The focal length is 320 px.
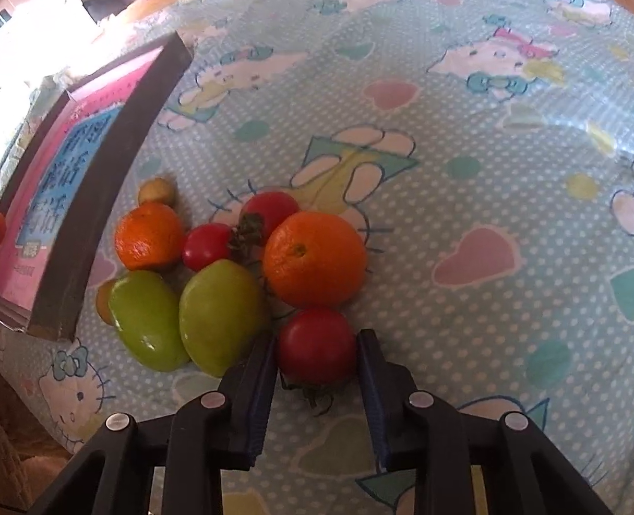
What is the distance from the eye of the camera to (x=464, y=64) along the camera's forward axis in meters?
0.174

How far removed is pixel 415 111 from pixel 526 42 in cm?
13.8

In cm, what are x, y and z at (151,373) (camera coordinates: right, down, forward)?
(-8.7, 6.1, 14.5)

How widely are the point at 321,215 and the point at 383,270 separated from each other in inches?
1.40

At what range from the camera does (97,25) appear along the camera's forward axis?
1.003 metres

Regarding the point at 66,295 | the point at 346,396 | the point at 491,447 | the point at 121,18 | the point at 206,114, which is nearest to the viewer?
the point at 491,447

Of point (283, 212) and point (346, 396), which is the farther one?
point (283, 212)

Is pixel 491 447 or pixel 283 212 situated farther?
pixel 283 212

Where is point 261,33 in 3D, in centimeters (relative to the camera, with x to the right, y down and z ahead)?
(-5.5, -22.1, 25.7)

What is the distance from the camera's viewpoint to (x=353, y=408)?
0.111 metres

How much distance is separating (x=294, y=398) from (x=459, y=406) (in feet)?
0.211

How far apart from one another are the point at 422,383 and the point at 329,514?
0.208 ft

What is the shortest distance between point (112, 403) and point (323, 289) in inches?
5.52

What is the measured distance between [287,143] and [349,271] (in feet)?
0.334

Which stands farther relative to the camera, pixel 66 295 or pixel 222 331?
pixel 66 295

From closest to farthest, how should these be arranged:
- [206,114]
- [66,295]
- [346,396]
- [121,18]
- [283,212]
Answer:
1. [346,396]
2. [283,212]
3. [66,295]
4. [206,114]
5. [121,18]

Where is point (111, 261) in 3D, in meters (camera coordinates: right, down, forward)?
(-0.139, 0.003, 0.185)

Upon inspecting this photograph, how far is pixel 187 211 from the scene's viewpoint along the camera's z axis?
0.183m

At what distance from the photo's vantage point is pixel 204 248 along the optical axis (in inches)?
5.82

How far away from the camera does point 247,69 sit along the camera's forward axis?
231 millimetres

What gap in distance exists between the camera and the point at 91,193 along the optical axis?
184 millimetres

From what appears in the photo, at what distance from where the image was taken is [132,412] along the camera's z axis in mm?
136

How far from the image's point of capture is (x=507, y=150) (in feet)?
0.460
